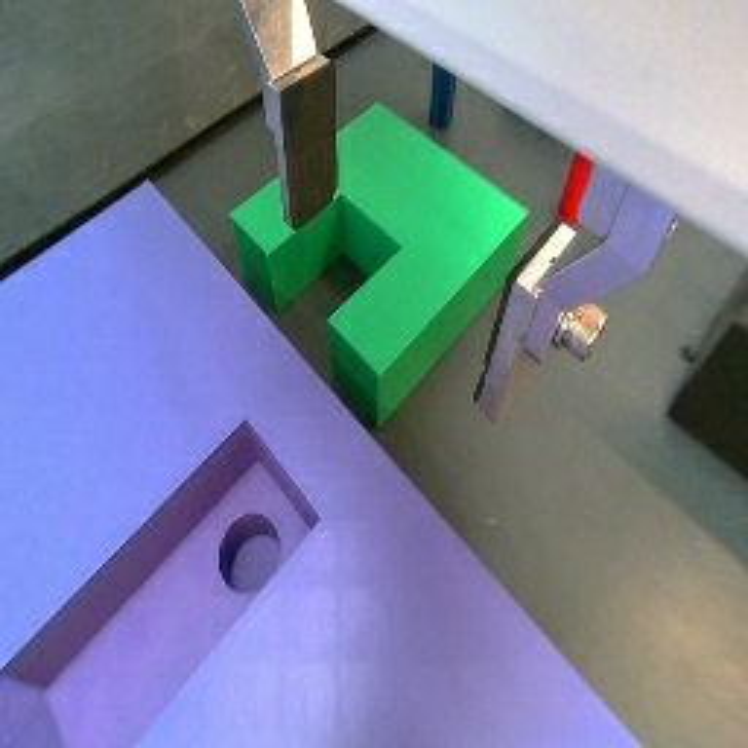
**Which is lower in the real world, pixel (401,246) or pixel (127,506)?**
pixel (401,246)

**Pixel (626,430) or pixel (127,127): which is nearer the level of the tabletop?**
pixel (626,430)

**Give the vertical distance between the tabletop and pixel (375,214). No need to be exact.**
3 cm

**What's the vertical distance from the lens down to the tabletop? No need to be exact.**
17 cm

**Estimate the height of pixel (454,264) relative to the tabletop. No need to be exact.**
3 cm

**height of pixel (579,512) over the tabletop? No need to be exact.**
0 cm

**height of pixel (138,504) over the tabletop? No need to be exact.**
5 cm

